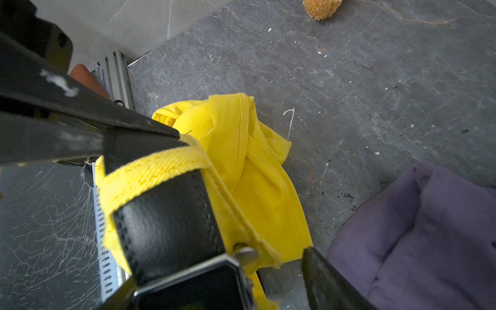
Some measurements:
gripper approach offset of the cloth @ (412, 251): 88 millimetres
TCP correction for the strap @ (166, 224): 28 millimetres to the left and 37 millimetres up
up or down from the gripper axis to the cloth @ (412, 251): down
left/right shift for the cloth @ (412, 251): 222 millimetres to the right
